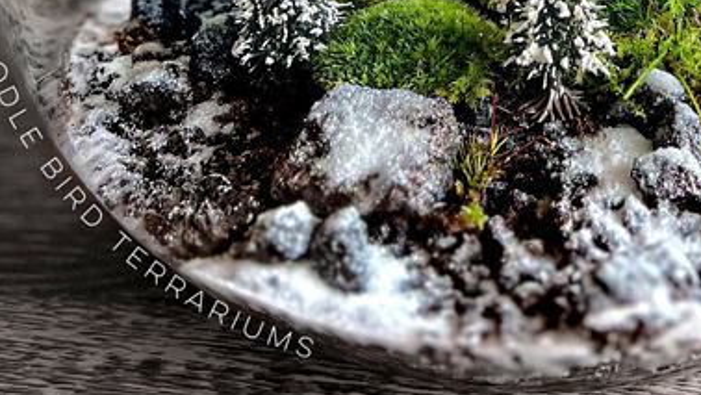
**What's the depth of point (581, 114) in this frame? I need it in centimetres. Just the number.**
40.0

**Guess how far the rock with snow at (373, 152) is from the lens. I need it in centimetres. Just the number.**
39.2

**What's the depth to point (560, 227)? I need it in centimetres. Just the number.**
38.6

**Does point (329, 373) lie beyond 64 cm of the camera? Answer yes or no.**
No.

